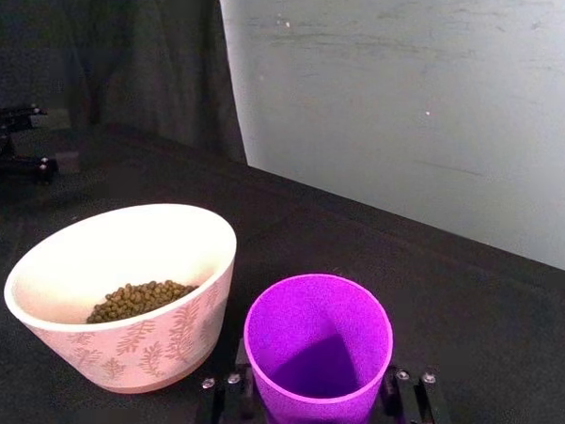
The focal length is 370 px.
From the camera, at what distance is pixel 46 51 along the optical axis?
0.717 m

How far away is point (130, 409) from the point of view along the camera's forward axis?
220 mm

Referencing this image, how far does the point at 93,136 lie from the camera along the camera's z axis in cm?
72.9

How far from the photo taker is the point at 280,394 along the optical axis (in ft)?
0.394

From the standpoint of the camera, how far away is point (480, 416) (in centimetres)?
20.8

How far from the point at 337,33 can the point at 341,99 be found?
0.398ft

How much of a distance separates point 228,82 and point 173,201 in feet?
1.454

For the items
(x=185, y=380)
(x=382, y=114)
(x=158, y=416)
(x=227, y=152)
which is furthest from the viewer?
(x=227, y=152)

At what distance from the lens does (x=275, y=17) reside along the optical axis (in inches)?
30.61

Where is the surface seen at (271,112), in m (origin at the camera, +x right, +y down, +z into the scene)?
(-0.027, -0.240, 0.892)

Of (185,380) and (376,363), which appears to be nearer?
(376,363)

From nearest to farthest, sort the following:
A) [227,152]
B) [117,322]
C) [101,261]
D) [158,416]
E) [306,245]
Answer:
[117,322] < [158,416] < [101,261] < [306,245] < [227,152]

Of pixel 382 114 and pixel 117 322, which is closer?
pixel 117 322

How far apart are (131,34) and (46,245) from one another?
2.299ft

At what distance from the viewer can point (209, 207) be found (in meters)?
0.451

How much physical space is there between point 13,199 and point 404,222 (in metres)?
0.491

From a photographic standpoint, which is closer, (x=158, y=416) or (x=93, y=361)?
(x=93, y=361)

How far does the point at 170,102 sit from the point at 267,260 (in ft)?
2.188

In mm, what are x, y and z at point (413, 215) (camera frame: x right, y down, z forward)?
(261, 7, 734)

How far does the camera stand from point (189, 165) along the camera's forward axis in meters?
0.572

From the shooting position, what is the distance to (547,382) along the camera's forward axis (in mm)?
225

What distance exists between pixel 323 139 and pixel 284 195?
1.269 feet

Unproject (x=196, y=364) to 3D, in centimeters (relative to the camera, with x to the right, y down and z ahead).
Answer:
(-5.5, 9.7, 23.5)
